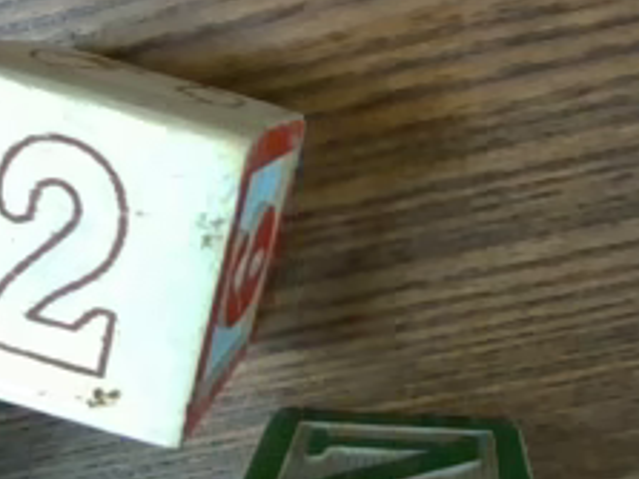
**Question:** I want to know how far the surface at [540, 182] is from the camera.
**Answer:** About 4.1 in.

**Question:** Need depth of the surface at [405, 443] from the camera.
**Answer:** About 4.0 in.

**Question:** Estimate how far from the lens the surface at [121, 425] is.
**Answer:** About 3.3 in.

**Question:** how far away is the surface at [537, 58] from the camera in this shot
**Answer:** About 4.0 in.

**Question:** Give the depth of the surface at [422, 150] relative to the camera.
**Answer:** About 4.1 in.

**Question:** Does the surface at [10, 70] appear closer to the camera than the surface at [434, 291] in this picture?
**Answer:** Yep.

